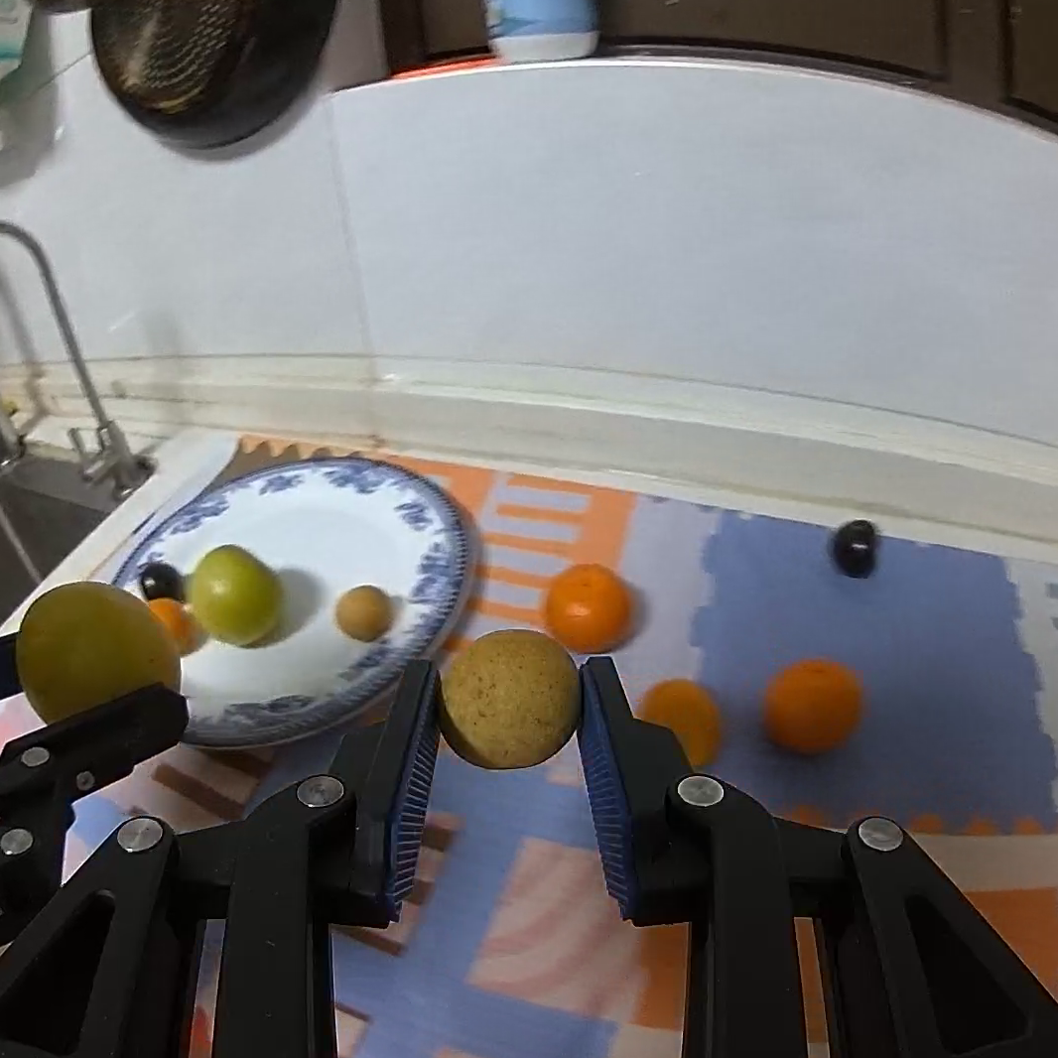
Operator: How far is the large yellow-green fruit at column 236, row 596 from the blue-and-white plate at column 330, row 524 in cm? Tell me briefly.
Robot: Estimated: 9.9 cm.
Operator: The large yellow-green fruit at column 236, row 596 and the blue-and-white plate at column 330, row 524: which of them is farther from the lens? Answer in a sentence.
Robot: The farther one is the blue-and-white plate.
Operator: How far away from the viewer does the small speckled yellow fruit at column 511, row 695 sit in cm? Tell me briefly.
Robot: 10.4 cm.
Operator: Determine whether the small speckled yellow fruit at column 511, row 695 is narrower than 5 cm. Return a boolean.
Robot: true
